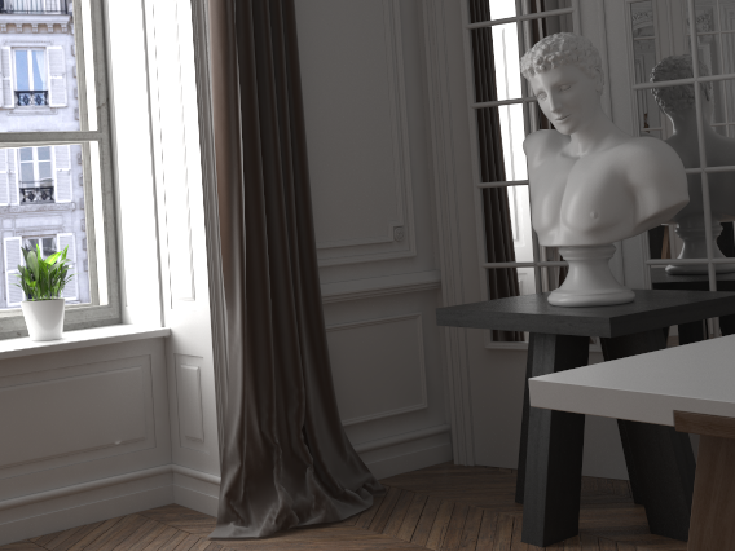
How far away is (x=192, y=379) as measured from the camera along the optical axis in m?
4.41

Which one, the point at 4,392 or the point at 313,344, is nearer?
the point at 4,392

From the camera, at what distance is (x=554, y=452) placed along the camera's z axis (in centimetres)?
383

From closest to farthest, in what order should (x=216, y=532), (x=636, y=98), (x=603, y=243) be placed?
(x=603, y=243), (x=216, y=532), (x=636, y=98)

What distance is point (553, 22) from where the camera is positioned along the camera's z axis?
4.54 meters

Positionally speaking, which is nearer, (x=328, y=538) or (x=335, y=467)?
(x=328, y=538)

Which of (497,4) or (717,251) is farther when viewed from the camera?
(497,4)

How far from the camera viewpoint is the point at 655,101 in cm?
434

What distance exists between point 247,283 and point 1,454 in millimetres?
1074

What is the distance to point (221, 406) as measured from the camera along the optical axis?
4302 mm

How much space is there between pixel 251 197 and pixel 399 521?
128 centimetres

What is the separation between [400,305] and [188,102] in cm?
129

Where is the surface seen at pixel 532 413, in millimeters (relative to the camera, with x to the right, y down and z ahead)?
(542, 450, 3882)

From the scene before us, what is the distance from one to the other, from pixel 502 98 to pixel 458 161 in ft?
1.08

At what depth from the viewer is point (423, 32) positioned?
4933 millimetres

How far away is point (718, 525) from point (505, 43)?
110 inches

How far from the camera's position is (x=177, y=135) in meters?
4.34

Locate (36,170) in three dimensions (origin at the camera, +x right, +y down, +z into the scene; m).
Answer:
(-2.17, -0.69, 7.36)

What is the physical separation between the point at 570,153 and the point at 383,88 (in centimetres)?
111

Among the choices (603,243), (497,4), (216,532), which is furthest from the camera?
(497,4)

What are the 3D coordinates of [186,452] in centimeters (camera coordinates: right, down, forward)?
(-70, 68, 449)

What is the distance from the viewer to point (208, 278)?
4271 mm

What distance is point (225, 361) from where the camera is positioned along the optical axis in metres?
4.30
